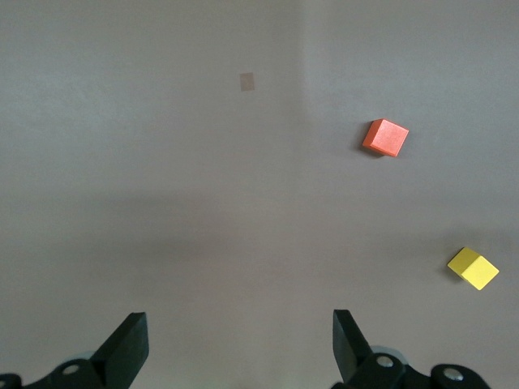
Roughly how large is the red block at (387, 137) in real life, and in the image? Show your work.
Physical size ~ 6.0 cm
Edge pixels: (369, 129), (402, 145)
Size in the image = sqrt((402 - 369)**2 + (145 - 129)**2) = 37 px
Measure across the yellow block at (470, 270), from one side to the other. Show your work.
Physical size ~ 5.0 cm
Edge pixels: (464, 278), (482, 257)
Size in the image = sqrt((482 - 464)**2 + (278 - 257)**2) = 28 px
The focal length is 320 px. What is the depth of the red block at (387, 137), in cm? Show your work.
Distance = focal length * physical size / size in the image = 320 * 6.0 / 37 = 51.9 cm
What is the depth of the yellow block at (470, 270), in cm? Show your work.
Distance = focal length * physical size / size in the image = 320 * 5.0 / 28 = 57.1 cm
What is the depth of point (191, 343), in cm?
64.2
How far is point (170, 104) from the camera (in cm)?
55.7
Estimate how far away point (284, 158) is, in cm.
57.3
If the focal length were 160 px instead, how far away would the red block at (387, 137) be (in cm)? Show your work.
Distance = focal length * physical size / size in the image = 160 * 6.0 / 37 = 25.9 cm
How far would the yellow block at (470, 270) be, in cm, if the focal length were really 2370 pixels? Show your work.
Distance = focal length * physical size / size in the image = 2370 * 5.0 / 28 = 423.2 cm
